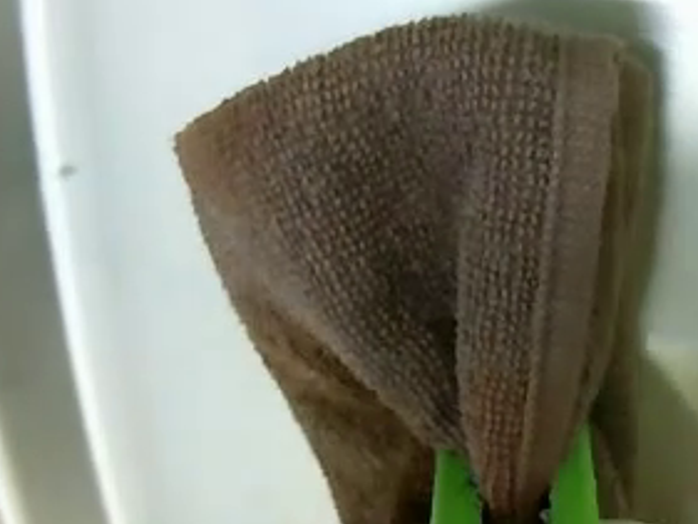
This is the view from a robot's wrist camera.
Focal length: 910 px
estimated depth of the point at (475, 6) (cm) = 14.6
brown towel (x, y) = (433, 219)
